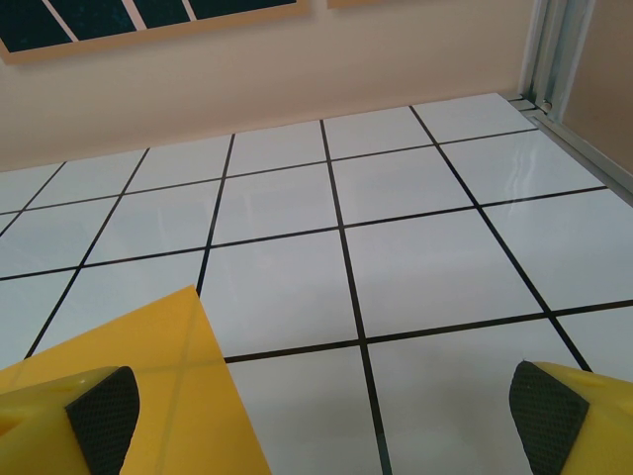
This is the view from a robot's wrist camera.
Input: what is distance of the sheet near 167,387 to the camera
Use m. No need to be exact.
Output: I'd say 0.21 meters.
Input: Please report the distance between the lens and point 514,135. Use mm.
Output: That's 358 millimeters.
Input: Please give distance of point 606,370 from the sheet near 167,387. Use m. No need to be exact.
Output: Estimated: 0.22 meters.
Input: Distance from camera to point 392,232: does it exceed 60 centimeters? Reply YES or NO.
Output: NO
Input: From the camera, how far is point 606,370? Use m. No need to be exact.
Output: About 0.18 meters from the camera.
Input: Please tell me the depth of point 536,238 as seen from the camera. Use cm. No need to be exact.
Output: 25 centimeters from the camera.
